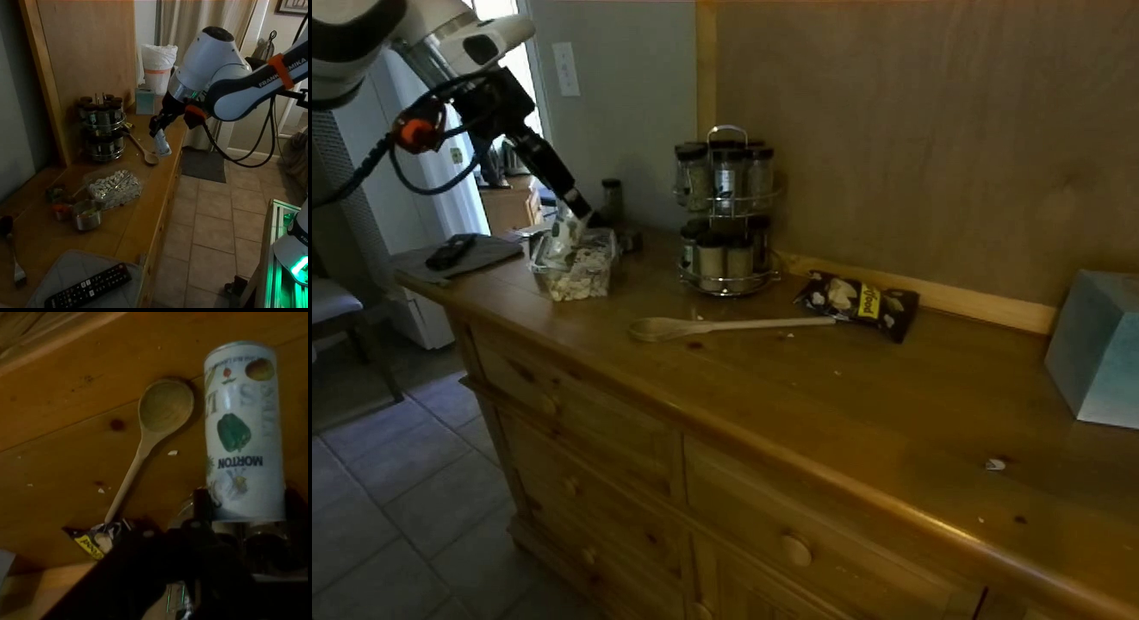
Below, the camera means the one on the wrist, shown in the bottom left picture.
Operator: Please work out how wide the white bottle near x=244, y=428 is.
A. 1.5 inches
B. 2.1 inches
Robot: A.
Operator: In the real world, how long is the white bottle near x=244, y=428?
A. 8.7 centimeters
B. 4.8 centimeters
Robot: A.
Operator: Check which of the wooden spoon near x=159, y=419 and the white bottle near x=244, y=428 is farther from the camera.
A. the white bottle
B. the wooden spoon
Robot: B.
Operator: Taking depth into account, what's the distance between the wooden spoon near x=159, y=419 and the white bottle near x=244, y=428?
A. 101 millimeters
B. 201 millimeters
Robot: B.
